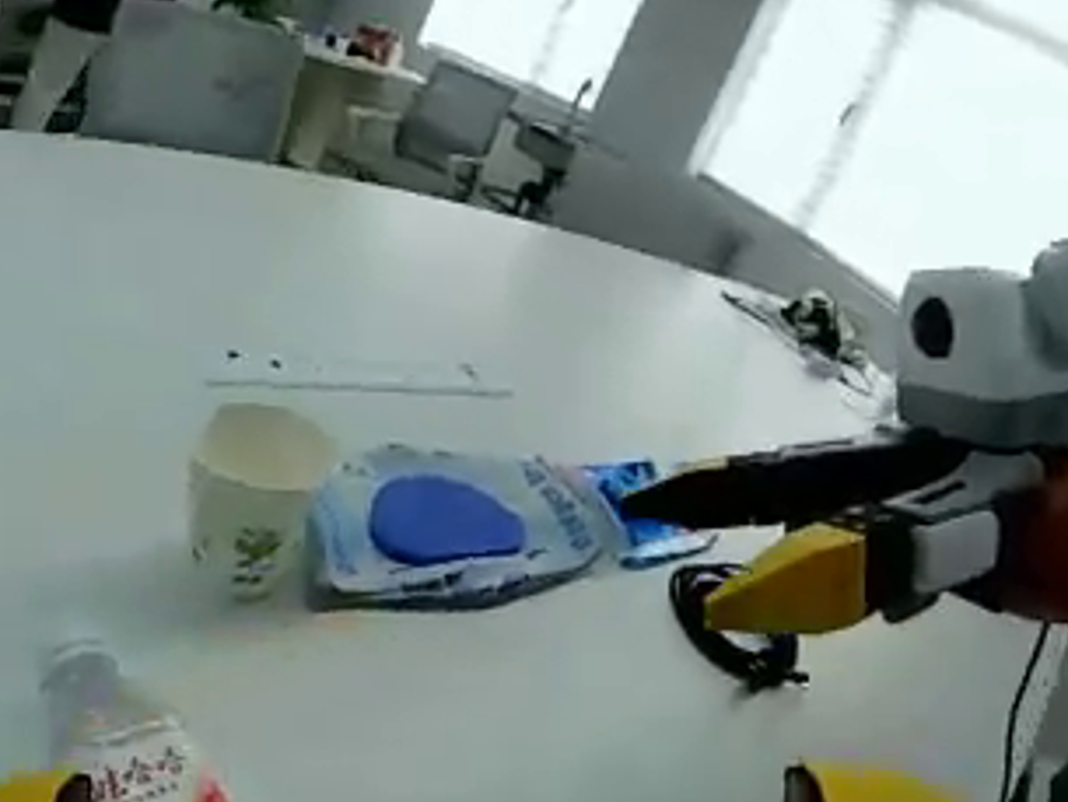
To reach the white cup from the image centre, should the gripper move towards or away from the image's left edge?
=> towards
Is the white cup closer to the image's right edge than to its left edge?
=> no
